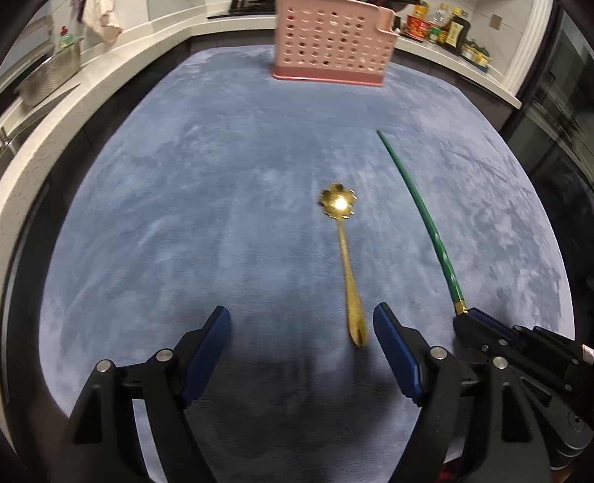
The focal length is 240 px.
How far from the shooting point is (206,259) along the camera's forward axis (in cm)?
15.6

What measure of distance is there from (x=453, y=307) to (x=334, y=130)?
0.694ft

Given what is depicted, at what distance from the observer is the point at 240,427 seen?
0.349ft

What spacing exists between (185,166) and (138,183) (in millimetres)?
51

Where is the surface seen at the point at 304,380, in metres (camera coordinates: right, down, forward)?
(0.004, 0.084, 0.125)

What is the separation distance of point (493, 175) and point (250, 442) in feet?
1.346

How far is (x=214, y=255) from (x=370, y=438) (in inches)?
6.55

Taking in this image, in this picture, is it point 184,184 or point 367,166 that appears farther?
point 367,166

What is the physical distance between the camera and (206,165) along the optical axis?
0.647ft

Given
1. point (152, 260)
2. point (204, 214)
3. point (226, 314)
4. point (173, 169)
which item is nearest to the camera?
point (226, 314)

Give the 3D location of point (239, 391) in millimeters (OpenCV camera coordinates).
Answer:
(-35, 91, 118)

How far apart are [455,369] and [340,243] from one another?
0.396 feet

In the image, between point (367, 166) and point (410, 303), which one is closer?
point (410, 303)

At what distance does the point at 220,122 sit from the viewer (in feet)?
0.758

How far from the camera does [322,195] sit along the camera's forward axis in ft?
0.592

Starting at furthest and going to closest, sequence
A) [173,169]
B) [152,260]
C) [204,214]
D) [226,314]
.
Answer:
[173,169] → [204,214] → [152,260] → [226,314]

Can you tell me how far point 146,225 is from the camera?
0.538ft

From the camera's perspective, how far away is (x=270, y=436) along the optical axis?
10.5cm

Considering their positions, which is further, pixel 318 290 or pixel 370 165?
pixel 370 165

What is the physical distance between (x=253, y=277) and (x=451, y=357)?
125mm

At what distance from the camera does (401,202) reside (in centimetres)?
19.4

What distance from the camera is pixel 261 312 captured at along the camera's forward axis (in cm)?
14.3

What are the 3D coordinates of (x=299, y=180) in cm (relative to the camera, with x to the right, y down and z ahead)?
(0.2, -5.1, 19.5)
